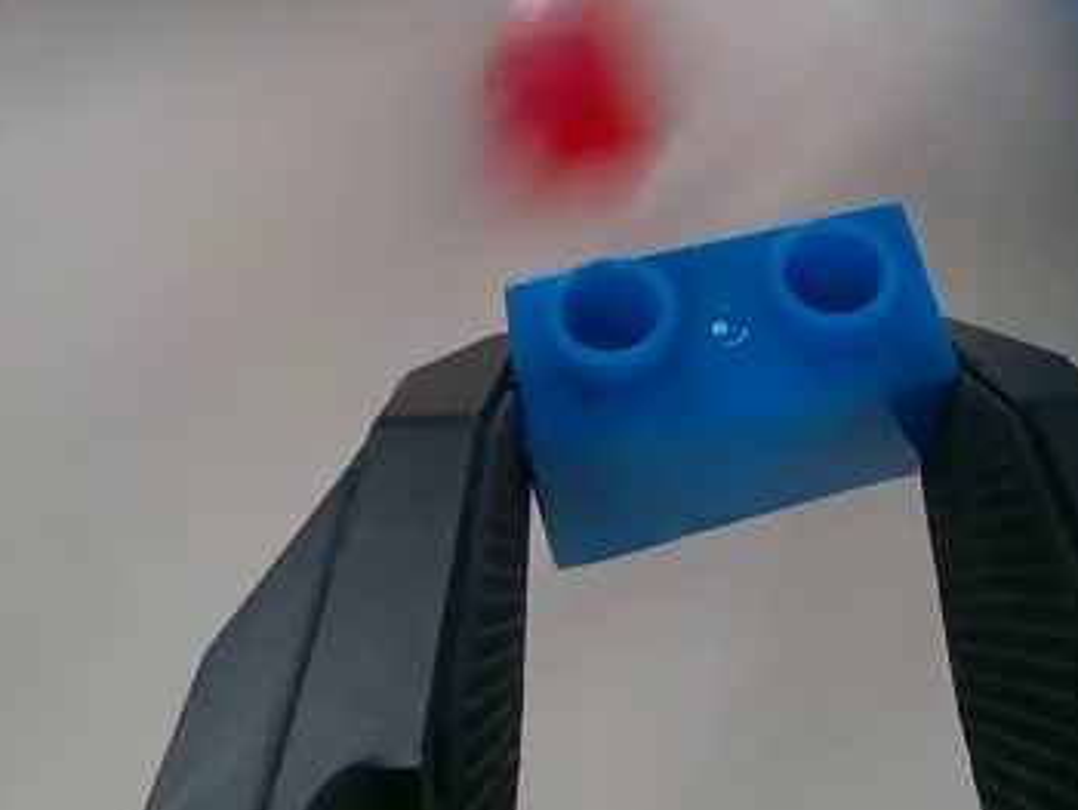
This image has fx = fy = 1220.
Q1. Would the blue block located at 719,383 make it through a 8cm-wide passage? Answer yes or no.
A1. yes

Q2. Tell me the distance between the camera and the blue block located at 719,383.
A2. 8.9cm

